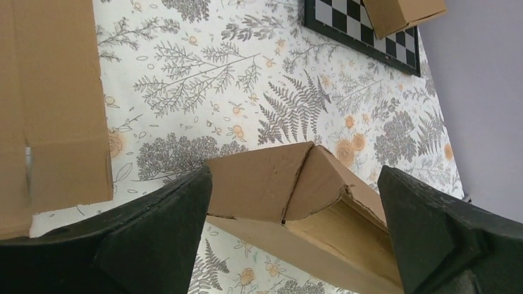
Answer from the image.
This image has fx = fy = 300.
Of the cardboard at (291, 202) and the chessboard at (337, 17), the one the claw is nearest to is the cardboard.
